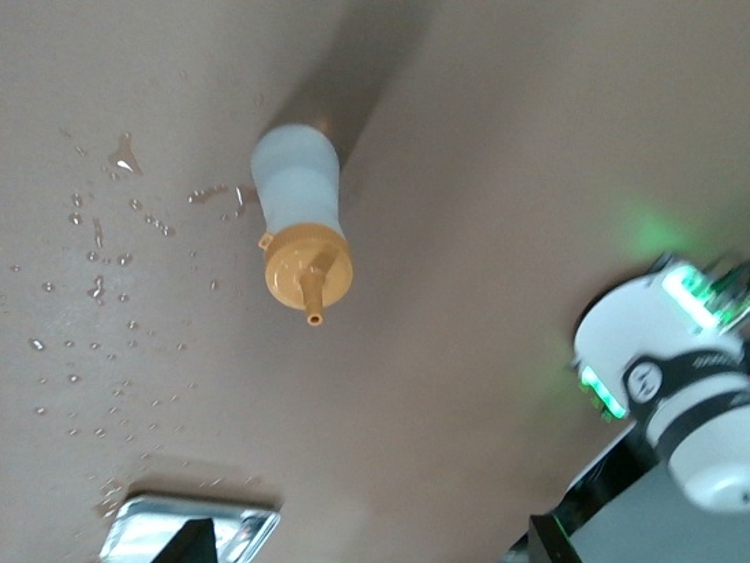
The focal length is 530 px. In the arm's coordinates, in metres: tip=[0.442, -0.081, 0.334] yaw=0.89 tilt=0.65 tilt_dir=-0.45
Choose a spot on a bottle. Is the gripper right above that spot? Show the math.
Bottle: at (302, 219)
Going straight down, the gripper lands at: (311, 113)
Error right in the picture: about -0.015 m
Error up in the picture: about -0.013 m
Picture right, in the arm's axes = (cos(yaw), sin(yaw)) = (cos(0.89), sin(0.89)) = (0.629, 0.777)
Picture up, in the arm's axes = (-sin(yaw), cos(yaw)) = (-0.777, 0.629)
Move = error right * picture right + error up * picture up = -0.015 * (0.629, 0.777) + (-0.013) * (-0.777, 0.629) = (0.001, -0.020) m
New position = tip + move = (0.442, -0.081) + (0.001, -0.020) = (0.443, -0.101) m
Distance to move = sqrt(0.001^2 + (-0.020)^2) = 0.02002 m
Lined up (within 0.02 m)? 0.02002 >= 0.02, so no
